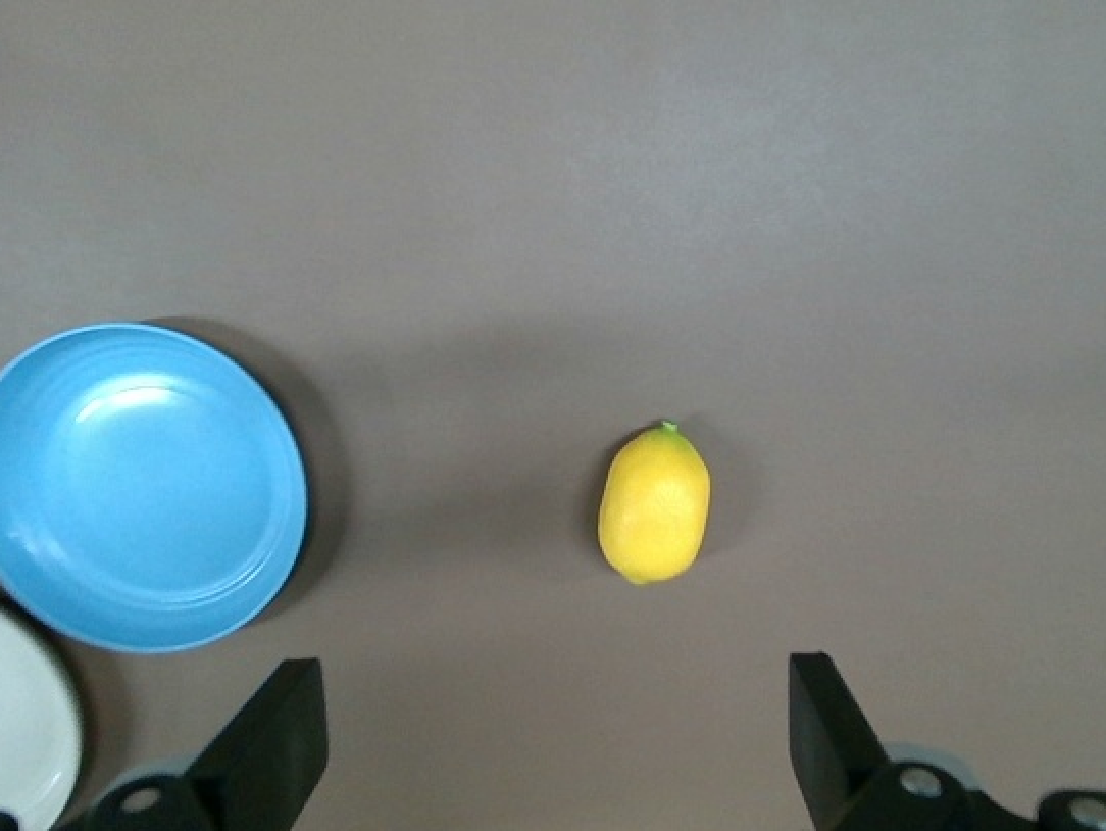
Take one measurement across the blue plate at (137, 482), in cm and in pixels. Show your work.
Actual size ≈ 19.6 cm
Edge pixels: (133, 325), (133, 650)
Size in the image = 650 − 325 = 325 px
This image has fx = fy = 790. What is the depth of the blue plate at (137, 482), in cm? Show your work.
Depth = focal length × actual size / size in the image = 790 × 19.6 / 325 = 47.6 cm
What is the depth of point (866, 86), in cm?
44.1
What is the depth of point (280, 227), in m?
0.455
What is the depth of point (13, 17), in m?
0.438
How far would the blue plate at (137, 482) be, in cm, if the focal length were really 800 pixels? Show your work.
Depth = focal length × actual size / size in the image = 800 × 19.6 / 325 = 48.2 cm
